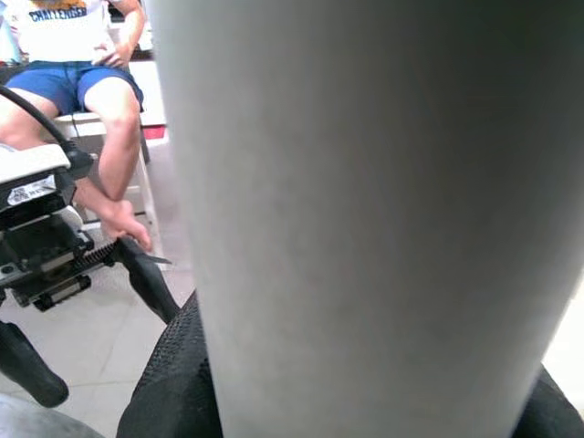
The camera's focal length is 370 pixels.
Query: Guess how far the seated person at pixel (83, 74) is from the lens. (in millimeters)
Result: The camera is 1067 mm from the seated person at pixel (83, 74).
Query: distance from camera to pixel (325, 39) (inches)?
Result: Around 1.5 in.
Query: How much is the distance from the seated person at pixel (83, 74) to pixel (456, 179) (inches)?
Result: 50.2 in or so.
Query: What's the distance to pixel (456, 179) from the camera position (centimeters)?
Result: Close to 4.2 cm.
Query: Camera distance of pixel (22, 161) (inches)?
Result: I'd say 8.0 in.
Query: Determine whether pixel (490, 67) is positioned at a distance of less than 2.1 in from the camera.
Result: yep
